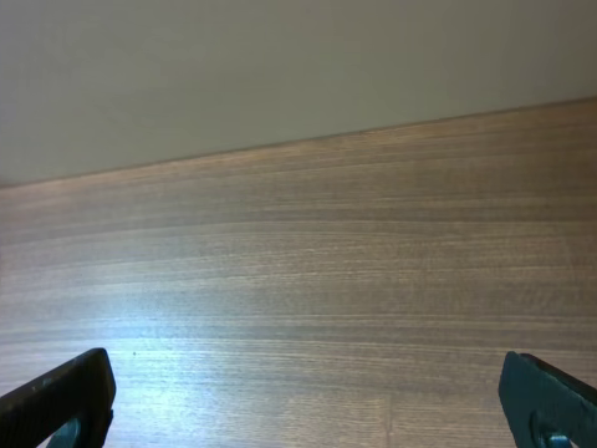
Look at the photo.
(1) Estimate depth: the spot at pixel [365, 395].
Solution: 14.0in
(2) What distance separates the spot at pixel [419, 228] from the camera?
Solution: 15.9in
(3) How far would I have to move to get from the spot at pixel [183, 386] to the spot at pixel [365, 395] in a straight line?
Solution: 7.2in
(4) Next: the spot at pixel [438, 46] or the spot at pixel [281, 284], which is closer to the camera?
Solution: the spot at pixel [438, 46]
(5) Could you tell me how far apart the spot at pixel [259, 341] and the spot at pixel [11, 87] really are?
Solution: 14.2in
